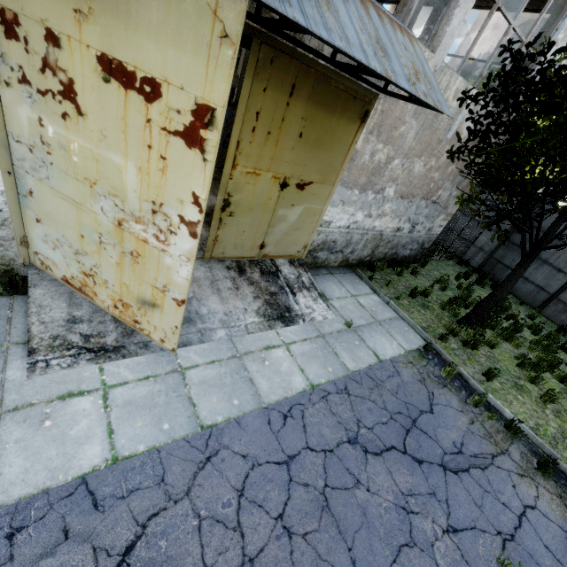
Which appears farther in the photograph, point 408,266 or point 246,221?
point 408,266

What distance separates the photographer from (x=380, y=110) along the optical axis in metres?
5.93

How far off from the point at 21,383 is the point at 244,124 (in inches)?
189

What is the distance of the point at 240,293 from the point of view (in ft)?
19.6

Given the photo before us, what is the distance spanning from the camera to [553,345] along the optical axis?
919 cm

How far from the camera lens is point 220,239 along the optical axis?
5980mm

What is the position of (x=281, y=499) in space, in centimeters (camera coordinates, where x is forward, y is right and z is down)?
(346, -3, 264)

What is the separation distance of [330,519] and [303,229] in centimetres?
554

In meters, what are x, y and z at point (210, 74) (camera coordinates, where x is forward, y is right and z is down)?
(2.24, -0.58, -1.65)

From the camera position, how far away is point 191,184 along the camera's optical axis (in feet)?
8.96

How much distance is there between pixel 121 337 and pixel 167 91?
11.4 ft

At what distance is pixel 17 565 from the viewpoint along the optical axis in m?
2.41

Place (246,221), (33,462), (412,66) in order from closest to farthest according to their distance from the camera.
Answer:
(33,462), (412,66), (246,221)

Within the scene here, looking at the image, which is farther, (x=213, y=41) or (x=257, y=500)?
(x=257, y=500)

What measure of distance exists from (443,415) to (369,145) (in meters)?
5.85

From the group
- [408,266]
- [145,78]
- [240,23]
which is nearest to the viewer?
[240,23]

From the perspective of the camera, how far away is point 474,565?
3619 millimetres

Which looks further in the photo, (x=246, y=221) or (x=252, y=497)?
(x=246, y=221)

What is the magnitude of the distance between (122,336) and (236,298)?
7.11 ft

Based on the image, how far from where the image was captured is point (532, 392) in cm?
723

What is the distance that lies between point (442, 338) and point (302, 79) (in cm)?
689

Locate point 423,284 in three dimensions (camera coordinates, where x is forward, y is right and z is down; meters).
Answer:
(10.27, 5.06, 0.05)

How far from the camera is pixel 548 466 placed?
5.07 metres
